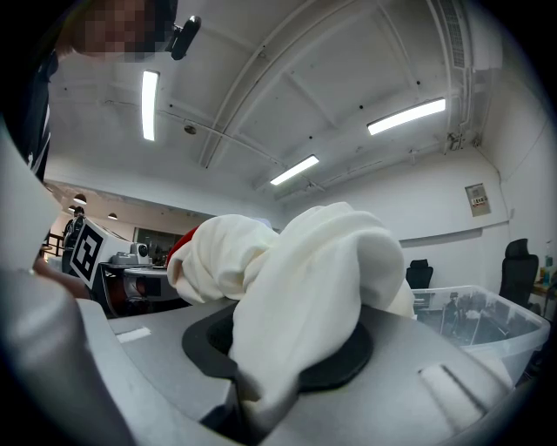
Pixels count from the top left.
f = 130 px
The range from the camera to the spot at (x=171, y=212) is 5.02 m.
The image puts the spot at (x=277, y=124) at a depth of 1.99 m.
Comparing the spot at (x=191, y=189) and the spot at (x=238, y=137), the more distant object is the spot at (x=191, y=189).
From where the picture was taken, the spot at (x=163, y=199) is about 2.23 m away.
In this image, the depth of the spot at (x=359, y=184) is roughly 2.69 m.
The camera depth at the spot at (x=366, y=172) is 2.54 m.
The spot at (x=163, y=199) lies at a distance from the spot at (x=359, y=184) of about 4.37 m.
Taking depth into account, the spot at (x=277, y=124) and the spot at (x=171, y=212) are 5.87 m apart.
